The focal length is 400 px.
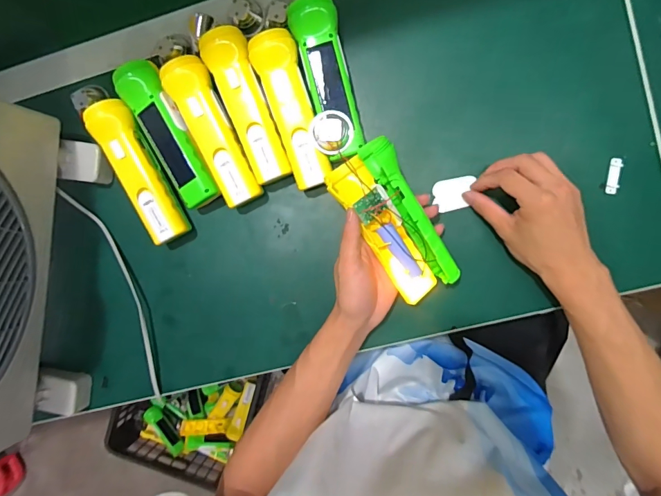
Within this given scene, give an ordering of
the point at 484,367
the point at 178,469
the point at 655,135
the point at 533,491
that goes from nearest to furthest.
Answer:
the point at 533,491
the point at 655,135
the point at 484,367
the point at 178,469

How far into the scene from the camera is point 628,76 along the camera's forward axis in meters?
0.42

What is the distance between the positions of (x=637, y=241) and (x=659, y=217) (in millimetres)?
32

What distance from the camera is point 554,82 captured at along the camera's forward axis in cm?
43.5

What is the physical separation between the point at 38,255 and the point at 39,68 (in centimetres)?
23.8

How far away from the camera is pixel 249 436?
43.5 cm

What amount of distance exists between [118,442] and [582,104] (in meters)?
1.39

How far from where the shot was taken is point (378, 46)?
17.74 inches

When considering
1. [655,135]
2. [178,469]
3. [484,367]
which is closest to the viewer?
[655,135]

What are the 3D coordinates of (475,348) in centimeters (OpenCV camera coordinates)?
(19.8, 13.8, 54.1)

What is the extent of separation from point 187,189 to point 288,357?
0.23 meters

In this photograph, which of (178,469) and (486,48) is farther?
(178,469)

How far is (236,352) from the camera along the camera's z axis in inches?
18.89

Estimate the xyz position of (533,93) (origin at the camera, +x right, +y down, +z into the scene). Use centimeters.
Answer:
(22.7, -17.2, 44.1)

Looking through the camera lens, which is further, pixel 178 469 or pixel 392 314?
pixel 178 469

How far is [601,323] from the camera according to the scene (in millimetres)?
377

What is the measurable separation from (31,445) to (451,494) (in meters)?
1.50

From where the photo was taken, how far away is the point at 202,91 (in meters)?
0.42

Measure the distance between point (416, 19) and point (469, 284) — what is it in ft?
1.00

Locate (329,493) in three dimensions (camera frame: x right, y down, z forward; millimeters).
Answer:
(-1, 202, 325)

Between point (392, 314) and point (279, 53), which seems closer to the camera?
point (279, 53)

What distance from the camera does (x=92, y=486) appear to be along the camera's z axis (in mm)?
1352

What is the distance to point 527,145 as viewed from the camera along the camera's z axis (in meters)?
0.44
